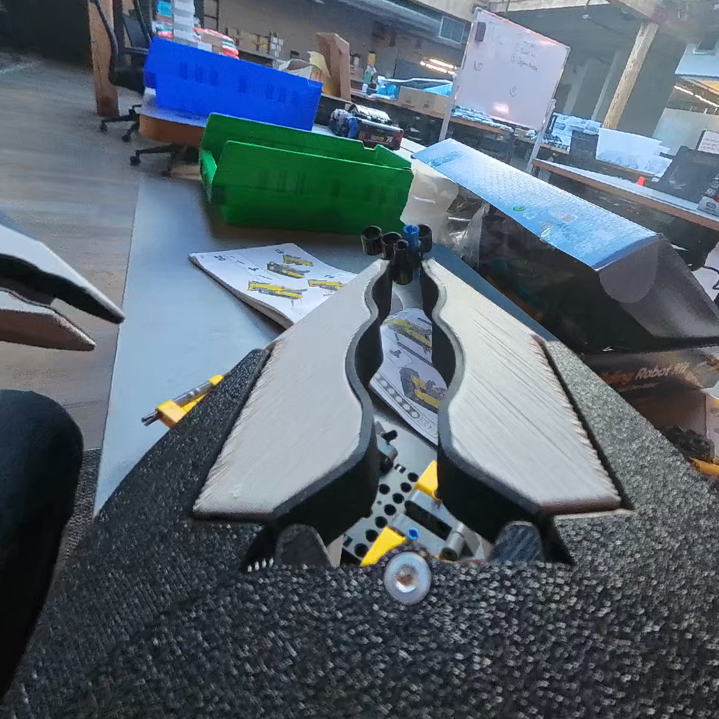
| depth to pixel [89, 204] (metres) | 2.4 |
| pixel [536, 104] vs pixel [82, 323] nearer camera | pixel [82, 323] |
| camera range to pixel [643, 316] (metres) | 0.3 |
| pixel [499, 113] camera distance (metres) | 2.9 |
| closer: pixel [520, 69] or pixel [69, 348] | pixel [69, 348] |
| pixel [499, 113] distance from pixel [643, 316] (metres) | 3.3 |
| real distance pixel [82, 323] to pixel [69, 348] (metres) | 1.4 |
